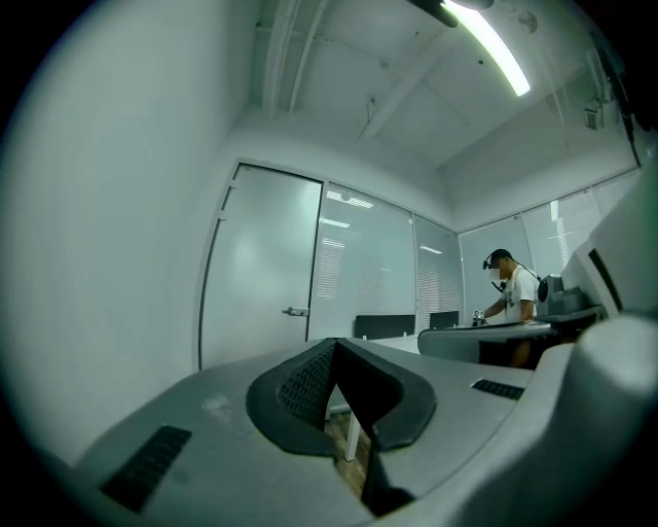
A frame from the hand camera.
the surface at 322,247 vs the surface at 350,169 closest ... the surface at 322,247
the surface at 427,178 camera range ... 2.31 m
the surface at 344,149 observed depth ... 1.73 m
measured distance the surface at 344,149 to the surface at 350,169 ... 0.33 m
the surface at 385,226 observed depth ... 1.74 m
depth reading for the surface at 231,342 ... 1.04 m
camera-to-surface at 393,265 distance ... 1.69 m
